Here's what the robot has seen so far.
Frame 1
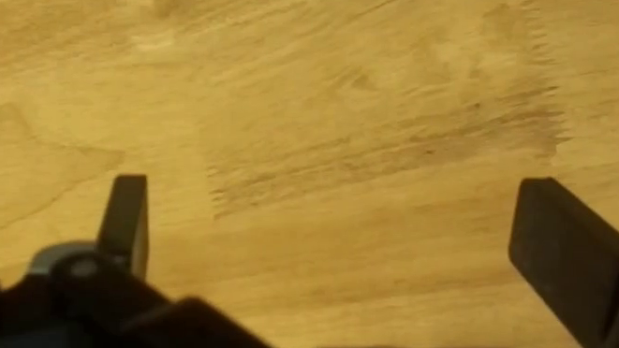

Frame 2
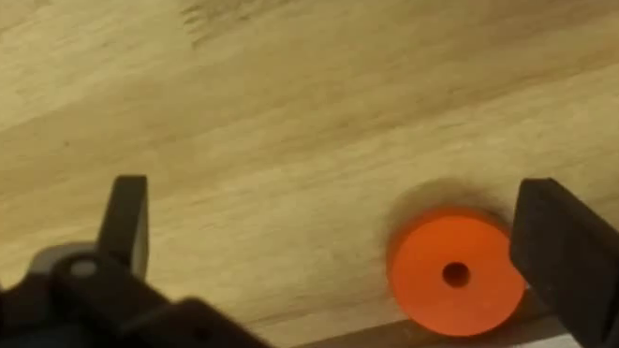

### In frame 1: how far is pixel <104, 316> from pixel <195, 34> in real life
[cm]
Around 19.1 cm.

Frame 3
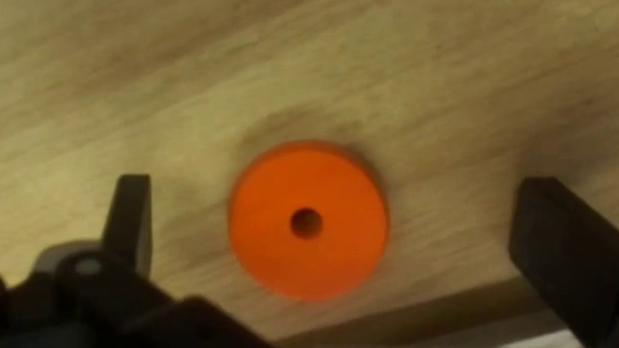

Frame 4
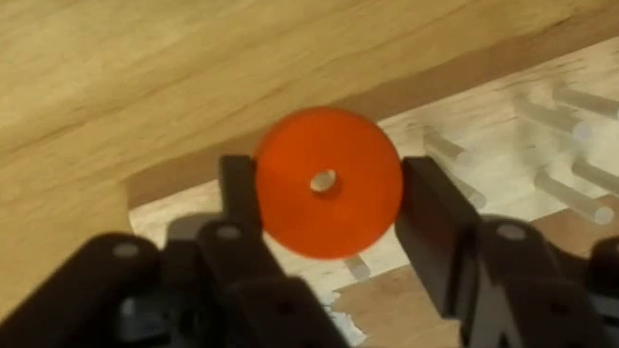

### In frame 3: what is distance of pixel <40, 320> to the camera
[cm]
Close to 10.7 cm.

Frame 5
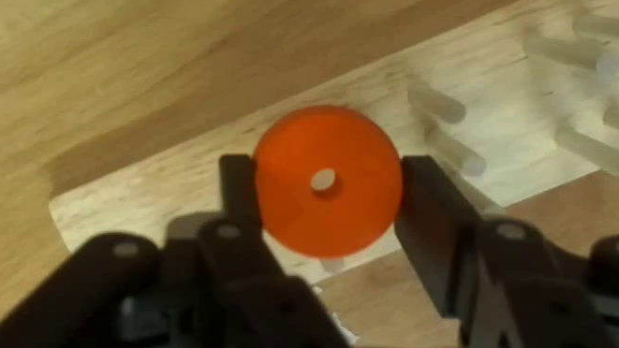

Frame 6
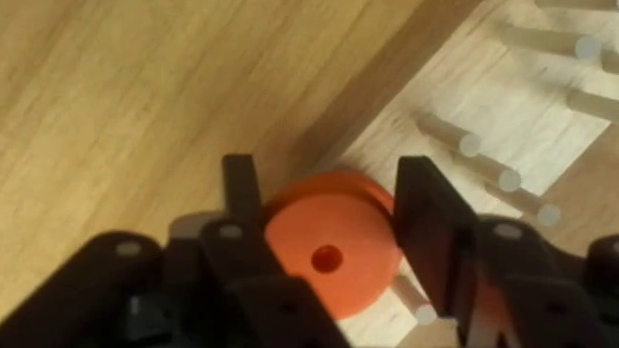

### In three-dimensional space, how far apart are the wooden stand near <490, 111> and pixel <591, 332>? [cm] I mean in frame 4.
Just about 15.8 cm.

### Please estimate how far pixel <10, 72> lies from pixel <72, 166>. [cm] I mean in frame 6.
My estimate is 3.2 cm.

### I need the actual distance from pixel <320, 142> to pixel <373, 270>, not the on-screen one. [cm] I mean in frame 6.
Just about 5.0 cm.

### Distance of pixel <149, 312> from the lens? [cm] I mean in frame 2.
9.6 cm from the camera.

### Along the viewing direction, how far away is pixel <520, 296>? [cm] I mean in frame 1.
Approximately 27.2 cm.

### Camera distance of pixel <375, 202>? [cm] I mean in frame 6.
17.1 cm from the camera.

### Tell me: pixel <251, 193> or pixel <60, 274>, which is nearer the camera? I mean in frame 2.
Pixel <60, 274> is closer.

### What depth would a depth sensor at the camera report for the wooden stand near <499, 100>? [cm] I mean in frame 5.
Approximately 20.1 cm.

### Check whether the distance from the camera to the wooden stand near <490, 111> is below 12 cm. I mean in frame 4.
no

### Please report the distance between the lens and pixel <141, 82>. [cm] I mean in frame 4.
Somewhere near 23.0 cm.

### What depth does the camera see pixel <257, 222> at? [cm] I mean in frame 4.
I'd estimate 13.4 cm.

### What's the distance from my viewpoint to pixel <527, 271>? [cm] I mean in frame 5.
Its depth is about 11.9 cm.

